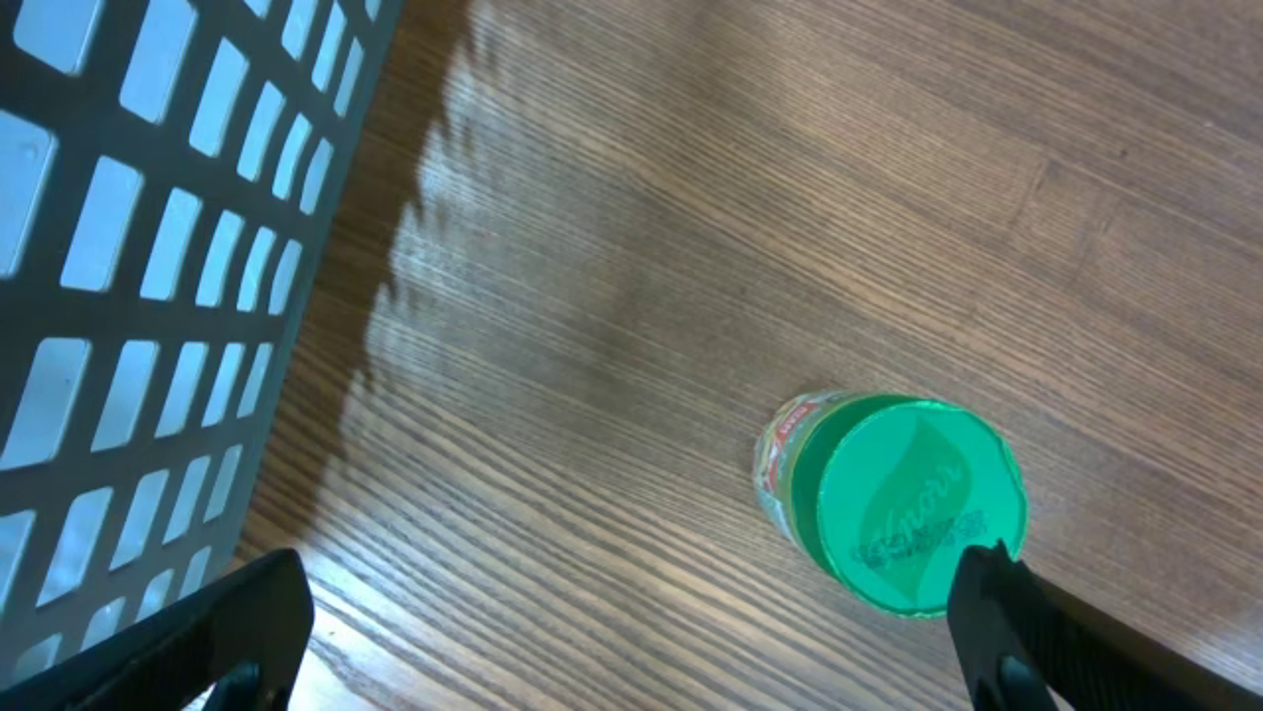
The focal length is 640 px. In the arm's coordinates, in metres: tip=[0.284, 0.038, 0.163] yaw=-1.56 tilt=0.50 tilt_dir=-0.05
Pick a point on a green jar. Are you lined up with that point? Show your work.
Green jar: at (889, 476)
Where the gripper would land: (615, 456)
Gap right in the picture: about 0.081 m
Gap up in the picture: about 0.003 m
Picture right, in the arm's axes = (cos(yaw), sin(yaw)) = (cos(-1.56), sin(-1.56)) = (0.011, -1.000)
Picture up, in the arm's axes = (-sin(yaw), cos(yaw)) = (1.000, 0.011)
Move = gap right * picture right + gap up * picture up = 0.081 * (0.011, -1.000) + 0.003 * (1.000, 0.011) = (0.004, -0.081) m
Goal = tip + move = (0.284, 0.038) + (0.004, -0.081) = (0.288, -0.043) m
Length of the move = sqrt(0.004^2 + (-0.081)^2) = 0.081 m
Lined up (within 0.02 m)? 0.081 >= 0.02, so no
